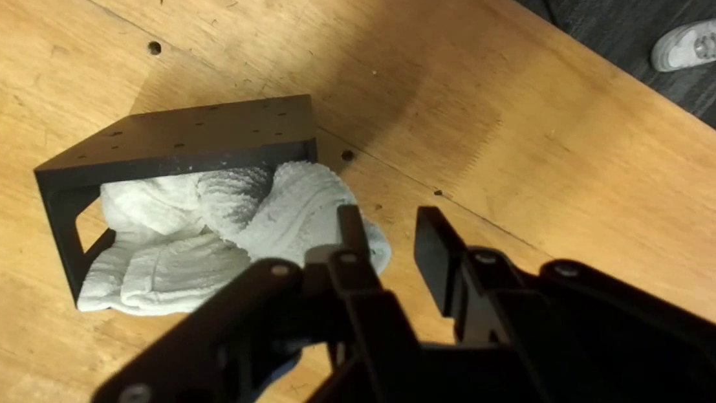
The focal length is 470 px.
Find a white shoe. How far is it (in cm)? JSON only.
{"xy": [688, 49], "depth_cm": 112.6}
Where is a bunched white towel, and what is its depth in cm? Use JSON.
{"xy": [237, 228], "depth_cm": 22.3}
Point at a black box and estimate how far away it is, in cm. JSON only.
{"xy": [218, 132], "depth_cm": 25.3}
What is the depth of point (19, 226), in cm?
37.4
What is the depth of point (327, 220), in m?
0.19
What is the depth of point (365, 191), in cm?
36.8
